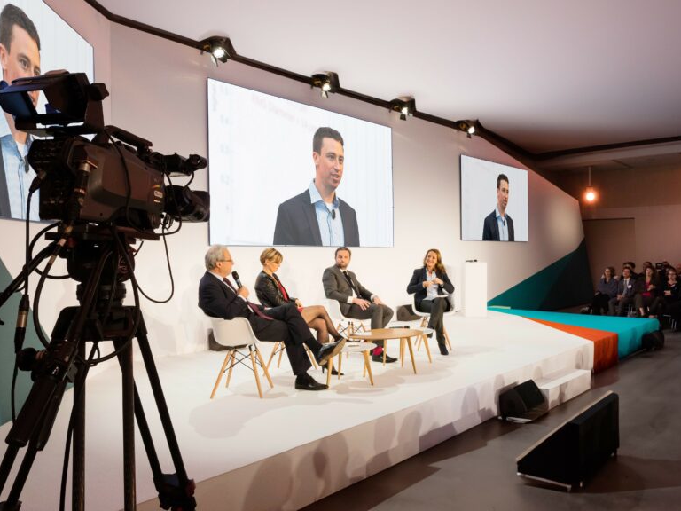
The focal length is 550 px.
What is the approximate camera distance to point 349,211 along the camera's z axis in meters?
6.97

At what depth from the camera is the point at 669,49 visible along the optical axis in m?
5.80

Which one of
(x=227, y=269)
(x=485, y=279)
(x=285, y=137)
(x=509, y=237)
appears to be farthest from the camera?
(x=509, y=237)

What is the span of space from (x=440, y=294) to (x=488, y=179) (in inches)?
182

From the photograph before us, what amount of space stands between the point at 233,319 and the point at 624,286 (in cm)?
806

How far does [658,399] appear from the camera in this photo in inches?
184

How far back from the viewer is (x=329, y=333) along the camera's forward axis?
184 inches

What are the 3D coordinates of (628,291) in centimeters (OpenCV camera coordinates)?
(481, 60, 928)

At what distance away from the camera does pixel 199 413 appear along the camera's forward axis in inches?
124

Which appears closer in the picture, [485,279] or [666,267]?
[485,279]

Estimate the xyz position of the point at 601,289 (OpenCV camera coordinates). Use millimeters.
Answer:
(4600, 602, 9781)

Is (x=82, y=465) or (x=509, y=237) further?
(x=509, y=237)

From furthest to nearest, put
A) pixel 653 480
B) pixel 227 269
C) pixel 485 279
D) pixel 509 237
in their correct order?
pixel 509 237
pixel 485 279
pixel 227 269
pixel 653 480

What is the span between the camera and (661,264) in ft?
35.8

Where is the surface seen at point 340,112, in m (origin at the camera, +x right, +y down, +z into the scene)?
(0.00, -1.80, 6.96)

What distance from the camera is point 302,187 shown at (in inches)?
251

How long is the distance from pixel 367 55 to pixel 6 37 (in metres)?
3.70

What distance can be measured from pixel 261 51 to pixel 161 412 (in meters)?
4.88

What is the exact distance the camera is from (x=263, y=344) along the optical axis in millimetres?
5664

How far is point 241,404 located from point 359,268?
3.93m

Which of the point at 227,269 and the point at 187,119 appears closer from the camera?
the point at 227,269

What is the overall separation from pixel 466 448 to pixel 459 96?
5.25 metres

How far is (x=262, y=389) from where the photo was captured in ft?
12.0
